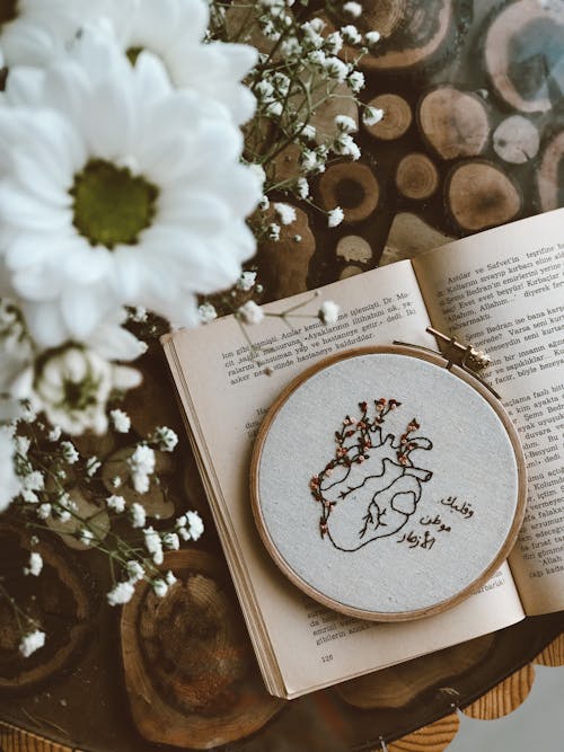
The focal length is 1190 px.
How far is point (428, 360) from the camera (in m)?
0.615
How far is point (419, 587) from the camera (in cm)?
61.0
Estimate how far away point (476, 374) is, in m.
0.622
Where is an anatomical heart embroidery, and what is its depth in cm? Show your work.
Position in the image: (370, 478)
Edges: (342, 550), (399, 403)
Apparent size = √((399 − 342)² + (550 − 403)²) = 158 px
Physical size ≈ 8.2 cm
Depth = focal length × physical size ÷ apparent size = 1190 × 8.2 ÷ 158 = 61.8 cm
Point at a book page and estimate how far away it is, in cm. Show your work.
Position in the image: (227, 458)
Edges: (267, 306), (345, 678)
Apparent size = √((345 − 267)² + (678 − 306)²) = 380 px
Physical size ≈ 19.8 cm
Depth = focal length × physical size ÷ apparent size = 1190 × 19.8 ÷ 380 = 62.0 cm
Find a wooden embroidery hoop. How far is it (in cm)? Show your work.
Position in the image: (458, 374)
Edges: (278, 564), (499, 401)
Apparent size = √((499 − 278)² + (564 − 401)²) = 275 px
Physical size ≈ 14.1 cm
Depth = focal length × physical size ÷ apparent size = 1190 × 14.1 ÷ 275 = 61.0 cm
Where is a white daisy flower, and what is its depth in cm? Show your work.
Position in the image: (77, 388)
Edges: (28, 391), (138, 383)
Apparent size = √((138 − 28)² + (391 − 383)²) = 110 px
Physical size ≈ 3.9 cm
Depth = focal length × physical size ÷ apparent size = 1190 × 3.9 ÷ 110 = 42.2 cm
